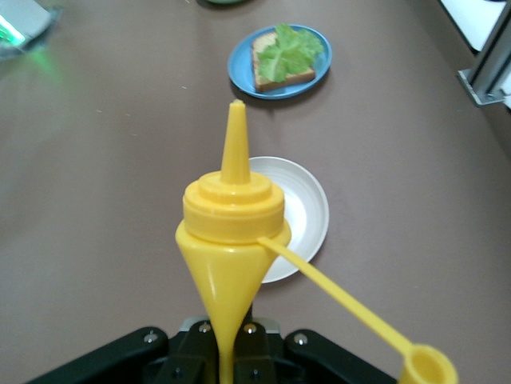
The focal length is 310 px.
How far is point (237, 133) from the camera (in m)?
0.109
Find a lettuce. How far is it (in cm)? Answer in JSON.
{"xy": [290, 56], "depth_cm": 56.6}
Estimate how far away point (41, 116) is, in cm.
68.1
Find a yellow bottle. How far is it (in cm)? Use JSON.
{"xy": [233, 207], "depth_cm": 10.9}
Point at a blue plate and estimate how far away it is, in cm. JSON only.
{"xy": [240, 59], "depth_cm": 62.4}
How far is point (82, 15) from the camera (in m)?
0.857
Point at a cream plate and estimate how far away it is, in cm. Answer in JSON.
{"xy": [306, 211], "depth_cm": 45.4}
